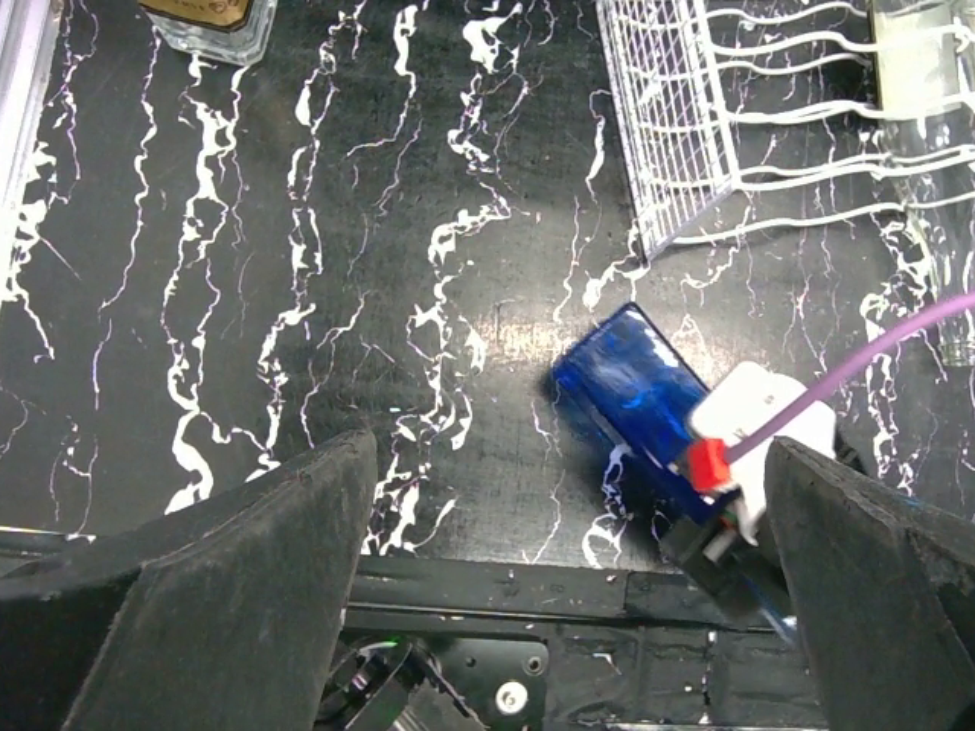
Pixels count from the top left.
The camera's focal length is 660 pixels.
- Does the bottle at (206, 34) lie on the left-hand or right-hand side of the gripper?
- Relative to the end effector, the bottle at (206, 34) falls on the left.
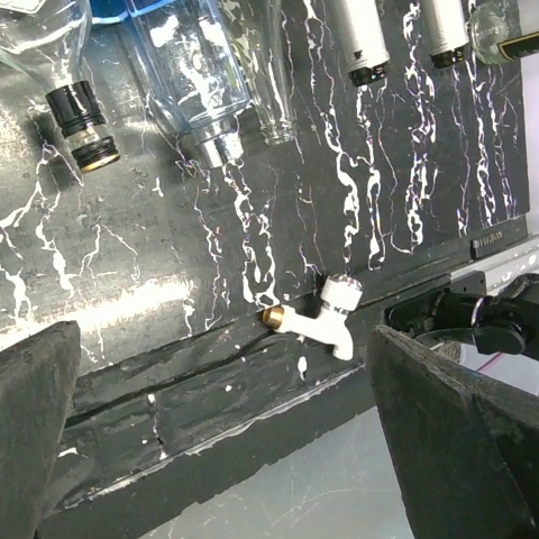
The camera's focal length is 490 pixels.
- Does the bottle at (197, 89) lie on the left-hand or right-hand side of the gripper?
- Relative to the end effector, the bottle at (197, 89) falls on the left.
